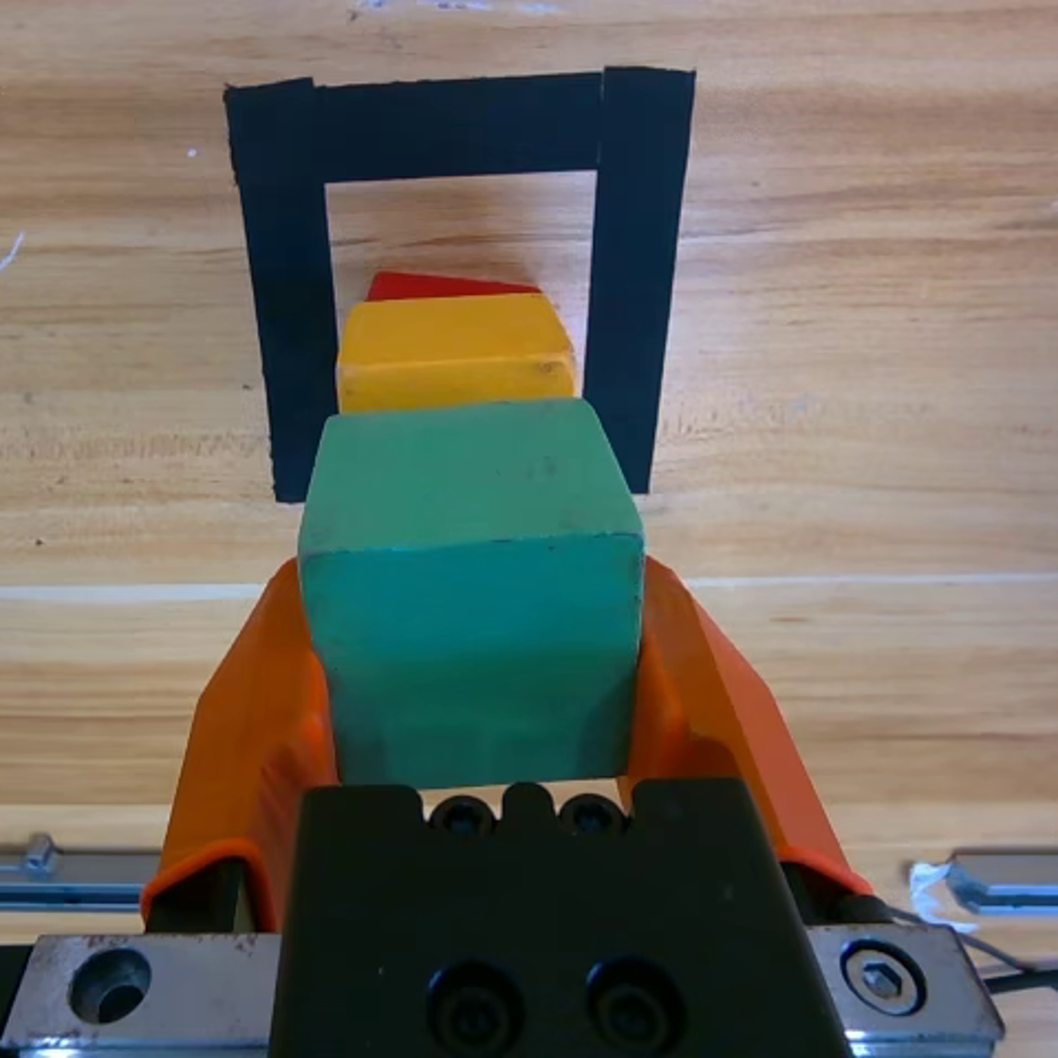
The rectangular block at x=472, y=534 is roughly 1.7 inches across.
